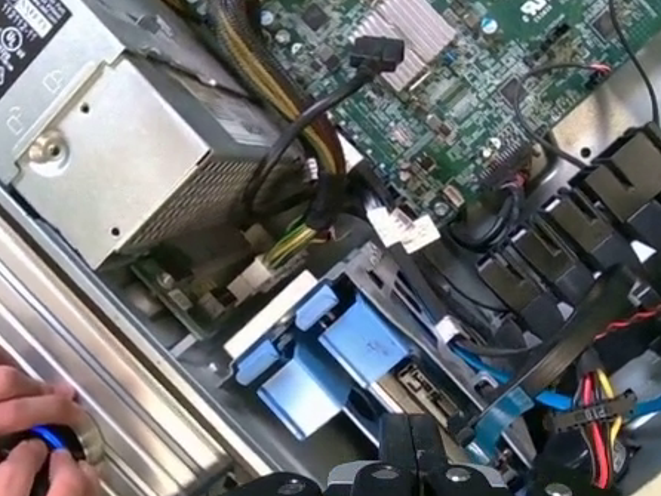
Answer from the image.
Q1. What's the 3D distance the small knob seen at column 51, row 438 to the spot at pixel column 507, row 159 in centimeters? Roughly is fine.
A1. 34 cm.

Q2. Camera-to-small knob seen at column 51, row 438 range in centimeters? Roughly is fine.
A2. 39 cm.

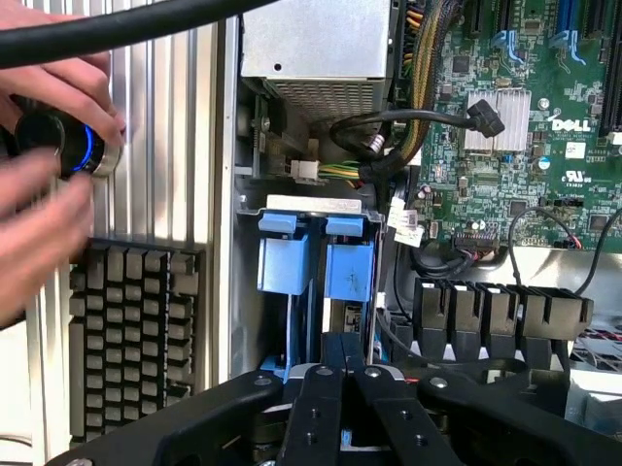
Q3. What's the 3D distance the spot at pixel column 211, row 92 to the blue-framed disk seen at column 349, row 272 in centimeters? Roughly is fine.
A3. 24 cm.

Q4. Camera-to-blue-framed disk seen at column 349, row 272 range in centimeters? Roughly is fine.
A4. 18 cm.

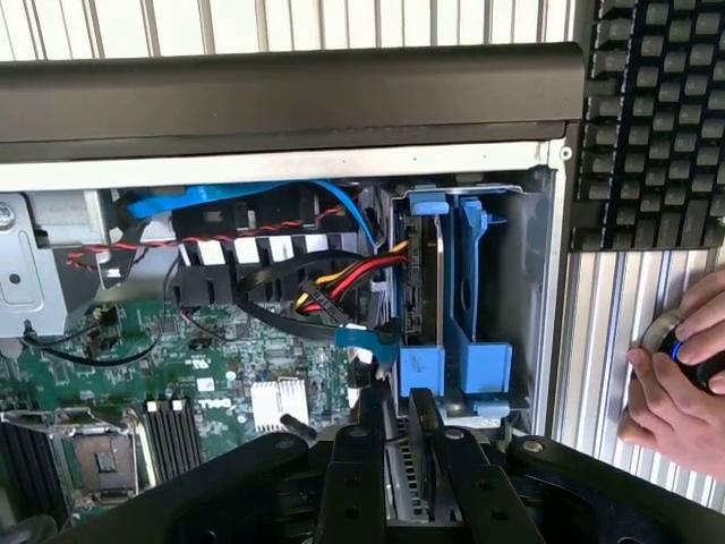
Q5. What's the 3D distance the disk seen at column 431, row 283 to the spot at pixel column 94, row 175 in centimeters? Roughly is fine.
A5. 15 cm.

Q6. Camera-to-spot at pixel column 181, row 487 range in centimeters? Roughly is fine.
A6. 8 cm.

